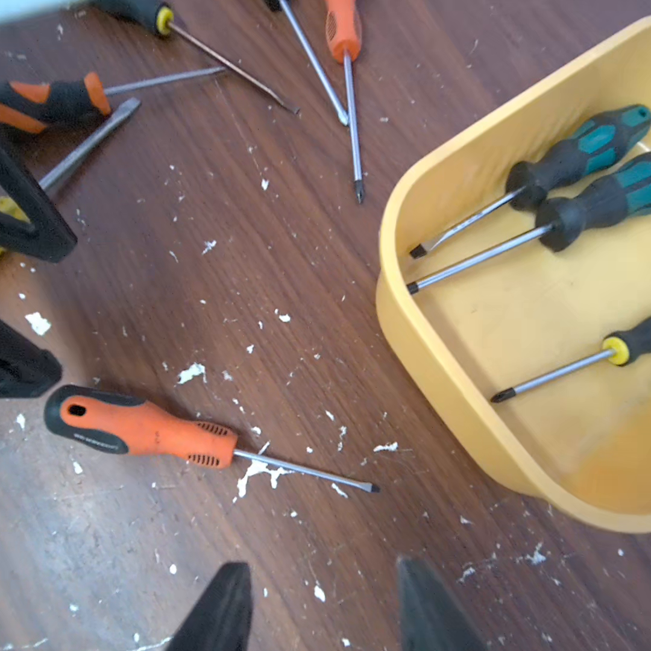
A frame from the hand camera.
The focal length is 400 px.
what's the side-to-side gap from the fingers to the orange-and-black screwdriver located at (x=119, y=424)
I need it in cm. Number only. Count left as positive.
Answer:
+9.2
Side offset from my fingertips to the shallow yellow plastic storage box located at (x=629, y=442) in cm? Number only. Use signs: + is left.
Answer:
-15.6
What's the forward offset of the shallow yellow plastic storage box located at (x=629, y=442) from the fingertips along the tool axis in cm? Number only.
Answer:
10.6
please estimate depth for the orange-and-black screwdriver located at (x=119, y=424)
I need it in cm. Number only.
Answer:
18.2
